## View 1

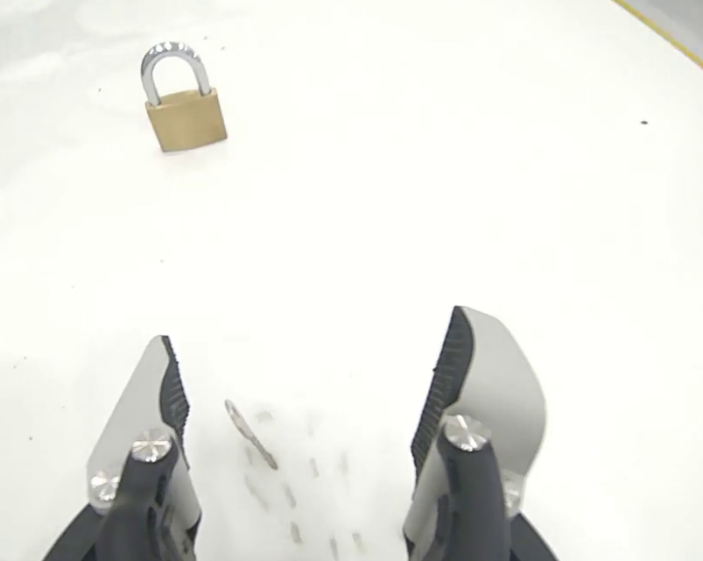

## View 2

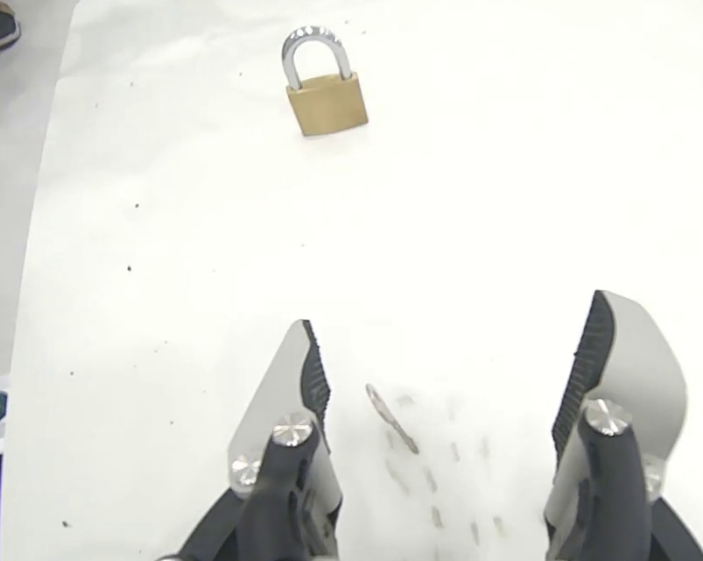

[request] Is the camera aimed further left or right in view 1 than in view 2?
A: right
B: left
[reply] A: right
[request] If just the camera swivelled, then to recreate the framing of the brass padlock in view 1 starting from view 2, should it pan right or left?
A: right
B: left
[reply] A: right
